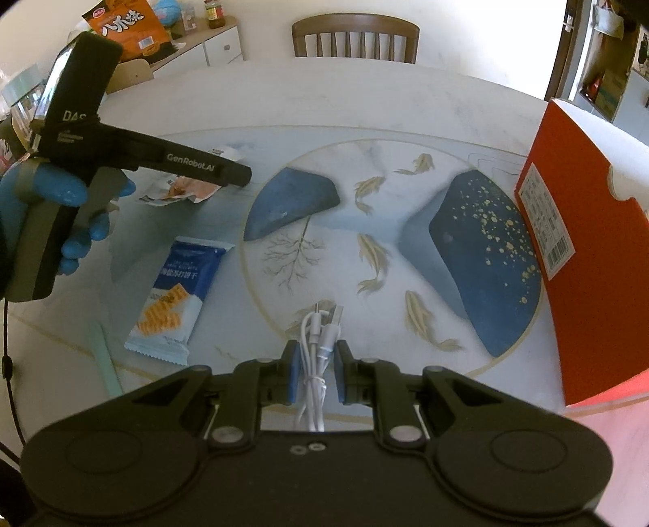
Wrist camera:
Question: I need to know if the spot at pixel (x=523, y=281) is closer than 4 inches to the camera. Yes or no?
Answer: No.

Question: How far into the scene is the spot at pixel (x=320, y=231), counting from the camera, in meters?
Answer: 0.225 meters.

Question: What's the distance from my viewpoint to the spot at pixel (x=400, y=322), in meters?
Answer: 0.181 meters.

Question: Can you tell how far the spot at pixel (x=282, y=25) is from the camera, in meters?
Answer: 0.859 meters.

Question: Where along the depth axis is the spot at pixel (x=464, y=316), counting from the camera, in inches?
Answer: 7.1 inches.

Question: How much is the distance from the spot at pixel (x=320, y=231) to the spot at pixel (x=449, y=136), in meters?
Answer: 0.212 meters.

